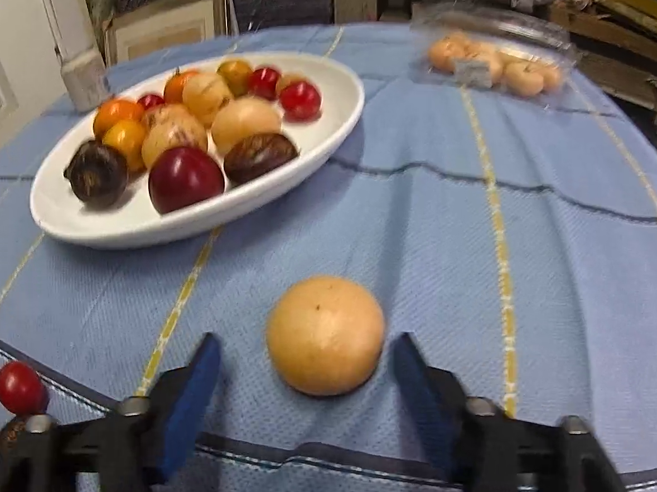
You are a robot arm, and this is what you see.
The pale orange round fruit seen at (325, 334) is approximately 41mm in width.
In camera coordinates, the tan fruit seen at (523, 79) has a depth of 255mm.
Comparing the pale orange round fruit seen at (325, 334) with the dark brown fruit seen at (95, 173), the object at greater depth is the dark brown fruit.
